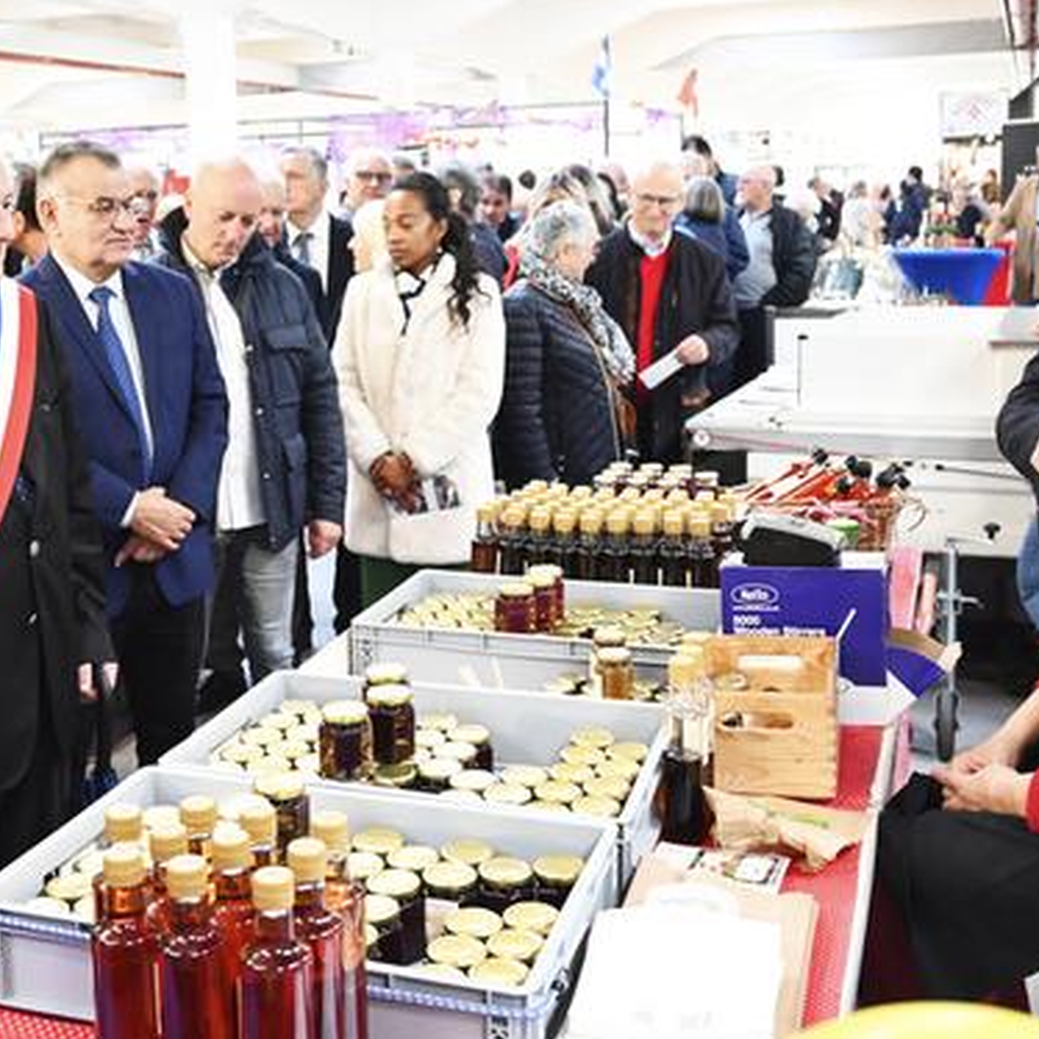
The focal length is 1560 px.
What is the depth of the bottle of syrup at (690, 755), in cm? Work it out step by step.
Edge pixels: (690, 642), (685, 843)
Actual size ≈ 25.7 cm
Size in pixels = √((690 − 685)² + (843 − 642)²) = 201 px
Distance = focal length × actual size / size in pixels = 1560 × 25.7 / 201 = 199.5 cm
